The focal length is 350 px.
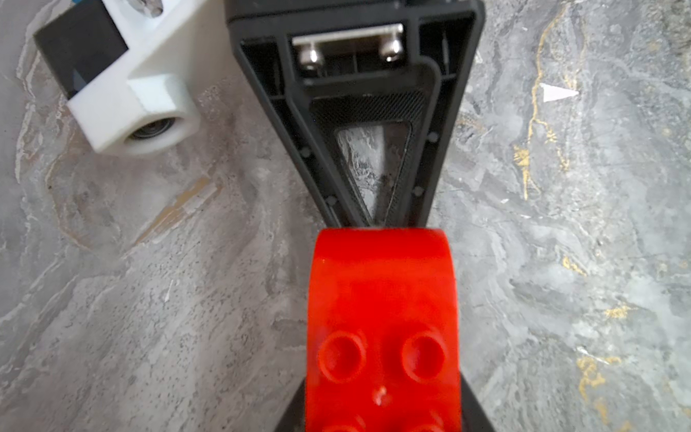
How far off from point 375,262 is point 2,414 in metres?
0.210

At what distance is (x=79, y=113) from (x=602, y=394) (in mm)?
229

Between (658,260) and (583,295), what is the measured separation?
0.040m

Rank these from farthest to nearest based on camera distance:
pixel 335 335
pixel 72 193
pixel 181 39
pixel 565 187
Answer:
1. pixel 72 193
2. pixel 565 187
3. pixel 181 39
4. pixel 335 335

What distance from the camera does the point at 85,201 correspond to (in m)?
0.193

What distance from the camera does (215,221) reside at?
0.183 meters

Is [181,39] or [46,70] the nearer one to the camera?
[181,39]

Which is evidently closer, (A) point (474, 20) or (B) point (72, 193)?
(A) point (474, 20)

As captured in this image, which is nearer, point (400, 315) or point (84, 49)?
point (400, 315)

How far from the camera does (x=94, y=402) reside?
0.180 metres

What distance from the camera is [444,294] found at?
0.248ft

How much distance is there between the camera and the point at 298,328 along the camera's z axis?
171 mm

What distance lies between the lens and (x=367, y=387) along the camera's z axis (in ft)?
0.240

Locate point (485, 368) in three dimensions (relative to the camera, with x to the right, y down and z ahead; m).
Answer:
(0.064, 0.064, 0.157)

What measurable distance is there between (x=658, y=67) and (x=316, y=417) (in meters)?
0.219

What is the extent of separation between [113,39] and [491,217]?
0.164 m

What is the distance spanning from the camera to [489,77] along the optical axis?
0.172 m

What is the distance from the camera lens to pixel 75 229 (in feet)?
0.631

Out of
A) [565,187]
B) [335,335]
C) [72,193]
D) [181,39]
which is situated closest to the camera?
[335,335]

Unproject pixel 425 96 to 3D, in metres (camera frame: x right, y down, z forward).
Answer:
(0.026, -0.036, 0.108)

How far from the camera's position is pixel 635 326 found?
0.149m

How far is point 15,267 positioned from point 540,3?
30.2cm

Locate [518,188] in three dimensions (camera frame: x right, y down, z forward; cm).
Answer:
(8.6, -1.3, 16.4)
